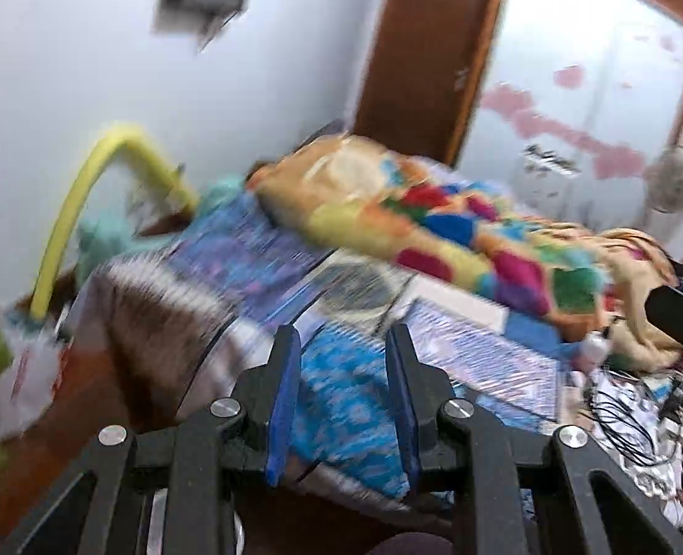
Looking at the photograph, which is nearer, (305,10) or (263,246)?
(263,246)

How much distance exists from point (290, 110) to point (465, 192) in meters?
1.359

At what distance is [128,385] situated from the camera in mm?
727

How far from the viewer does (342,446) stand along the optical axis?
0.517 metres

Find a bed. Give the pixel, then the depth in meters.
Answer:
(247,245), 0.757 meters

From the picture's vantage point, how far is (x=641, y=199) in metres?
1.999

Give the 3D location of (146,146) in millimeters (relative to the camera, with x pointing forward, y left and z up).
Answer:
(1154, 694, 449)

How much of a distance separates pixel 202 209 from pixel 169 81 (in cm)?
57.7

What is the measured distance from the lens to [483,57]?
1988 mm

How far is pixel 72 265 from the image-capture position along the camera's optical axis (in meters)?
1.065

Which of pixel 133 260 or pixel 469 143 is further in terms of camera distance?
pixel 469 143

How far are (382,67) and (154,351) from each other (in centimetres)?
297.0

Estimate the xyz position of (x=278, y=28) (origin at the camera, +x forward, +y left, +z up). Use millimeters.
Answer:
(1626, 333, 1272)

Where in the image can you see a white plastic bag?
[25,387]

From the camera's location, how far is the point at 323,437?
0.519m

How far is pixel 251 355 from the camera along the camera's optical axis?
0.531 meters

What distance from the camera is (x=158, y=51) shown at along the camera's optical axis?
3.422 ft

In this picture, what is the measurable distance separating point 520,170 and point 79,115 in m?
2.130
